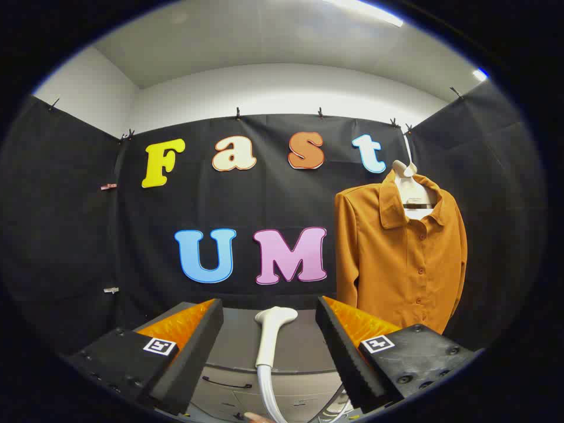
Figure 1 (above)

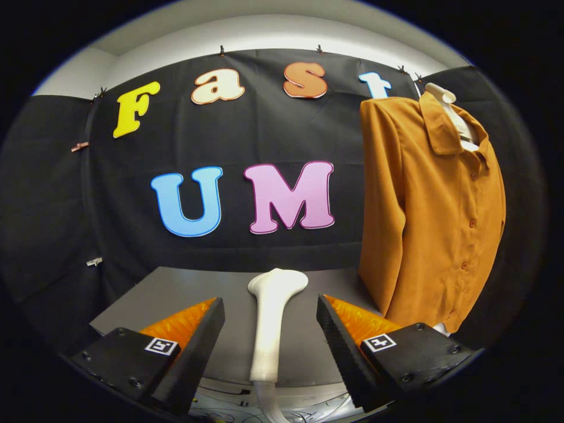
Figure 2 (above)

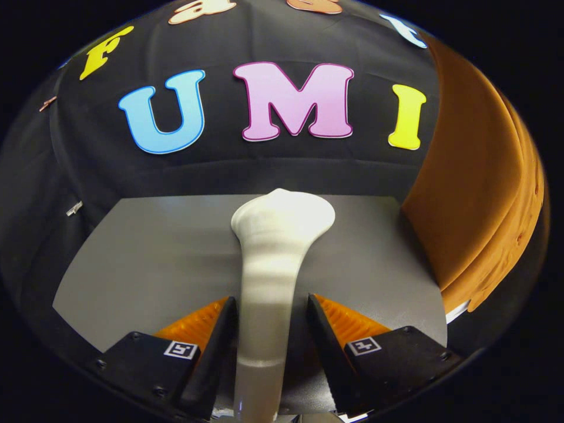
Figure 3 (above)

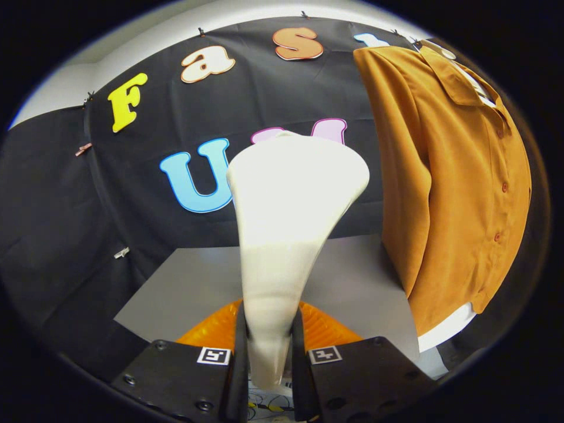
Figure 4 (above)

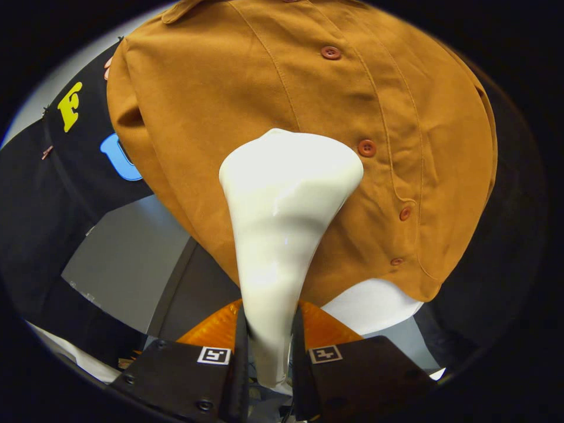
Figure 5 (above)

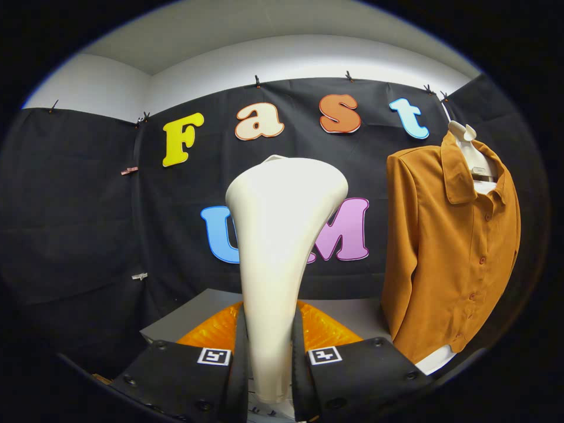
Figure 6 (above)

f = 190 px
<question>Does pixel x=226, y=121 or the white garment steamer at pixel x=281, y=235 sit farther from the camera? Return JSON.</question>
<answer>{"estimate": "pixel x=226, y=121"}</answer>
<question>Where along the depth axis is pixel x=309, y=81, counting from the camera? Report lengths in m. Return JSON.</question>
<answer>{"estimate_m": 0.788}</answer>
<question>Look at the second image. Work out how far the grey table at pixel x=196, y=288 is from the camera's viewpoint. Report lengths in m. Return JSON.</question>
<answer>{"estimate_m": 0.378}</answer>
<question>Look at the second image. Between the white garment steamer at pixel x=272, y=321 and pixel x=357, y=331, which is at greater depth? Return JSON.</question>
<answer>{"estimate": "white garment steamer at pixel x=272, y=321"}</answer>
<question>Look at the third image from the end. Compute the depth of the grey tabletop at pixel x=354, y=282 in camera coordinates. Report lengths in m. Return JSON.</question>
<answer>{"estimate_m": 0.282}</answer>
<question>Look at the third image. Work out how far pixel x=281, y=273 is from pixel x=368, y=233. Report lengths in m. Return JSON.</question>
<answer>{"estimate_m": 0.139}</answer>
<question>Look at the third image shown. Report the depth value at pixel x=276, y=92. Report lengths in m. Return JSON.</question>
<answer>{"estimate_m": 0.463}</answer>
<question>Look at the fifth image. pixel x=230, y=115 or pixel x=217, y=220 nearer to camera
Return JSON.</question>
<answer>{"estimate": "pixel x=230, y=115"}</answer>
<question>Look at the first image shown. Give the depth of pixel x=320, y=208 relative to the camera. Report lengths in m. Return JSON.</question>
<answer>{"estimate_m": 0.973}</answer>
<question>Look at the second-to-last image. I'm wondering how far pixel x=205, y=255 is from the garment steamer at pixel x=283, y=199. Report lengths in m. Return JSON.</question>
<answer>{"estimate_m": 0.161}</answer>
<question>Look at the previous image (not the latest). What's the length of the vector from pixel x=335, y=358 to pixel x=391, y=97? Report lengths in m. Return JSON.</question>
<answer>{"estimate_m": 0.192}</answer>
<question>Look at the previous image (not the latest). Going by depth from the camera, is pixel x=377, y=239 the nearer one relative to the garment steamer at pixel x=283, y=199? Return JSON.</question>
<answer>{"estimate": false}</answer>
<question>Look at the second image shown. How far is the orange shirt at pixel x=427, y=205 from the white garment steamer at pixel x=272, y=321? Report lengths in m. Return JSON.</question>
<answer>{"estimate_m": 0.309}</answer>
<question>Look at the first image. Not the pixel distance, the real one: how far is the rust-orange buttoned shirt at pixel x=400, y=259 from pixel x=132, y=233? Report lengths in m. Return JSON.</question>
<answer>{"estimate_m": 1.294}</answer>
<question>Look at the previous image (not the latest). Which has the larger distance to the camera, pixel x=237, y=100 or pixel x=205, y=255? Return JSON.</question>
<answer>{"estimate": "pixel x=205, y=255"}</answer>
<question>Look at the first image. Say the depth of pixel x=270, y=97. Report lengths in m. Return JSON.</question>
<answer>{"estimate_m": 1.080}</answer>
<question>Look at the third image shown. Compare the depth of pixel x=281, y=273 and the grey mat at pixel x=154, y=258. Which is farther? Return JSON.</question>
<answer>{"estimate": "grey mat at pixel x=154, y=258"}</answer>
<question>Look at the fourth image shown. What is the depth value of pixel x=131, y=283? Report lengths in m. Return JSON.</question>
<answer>{"estimate_m": 0.873}</answer>
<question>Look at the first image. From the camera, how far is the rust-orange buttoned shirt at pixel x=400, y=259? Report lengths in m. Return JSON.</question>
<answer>{"estimate_m": 0.390}</answer>
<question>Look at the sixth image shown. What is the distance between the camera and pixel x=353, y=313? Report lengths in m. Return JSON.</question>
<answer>{"estimate_m": 0.385}</answer>
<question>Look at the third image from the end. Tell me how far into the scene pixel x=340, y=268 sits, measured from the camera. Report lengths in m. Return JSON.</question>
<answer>{"estimate_m": 0.323}</answer>
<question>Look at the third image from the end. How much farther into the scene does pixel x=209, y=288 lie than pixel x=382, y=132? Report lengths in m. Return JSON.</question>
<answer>{"estimate_m": 0.129}</answer>
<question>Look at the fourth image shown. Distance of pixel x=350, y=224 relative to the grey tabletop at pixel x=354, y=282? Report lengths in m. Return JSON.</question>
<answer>{"estimate_m": 0.529}</answer>
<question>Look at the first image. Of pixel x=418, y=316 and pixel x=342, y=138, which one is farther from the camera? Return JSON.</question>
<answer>{"estimate": "pixel x=342, y=138"}</answer>
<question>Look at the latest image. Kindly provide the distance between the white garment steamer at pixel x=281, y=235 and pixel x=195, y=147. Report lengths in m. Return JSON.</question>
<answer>{"estimate_m": 0.972}</answer>
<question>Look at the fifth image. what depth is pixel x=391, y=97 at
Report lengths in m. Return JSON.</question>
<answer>{"estimate_m": 0.107}</answer>
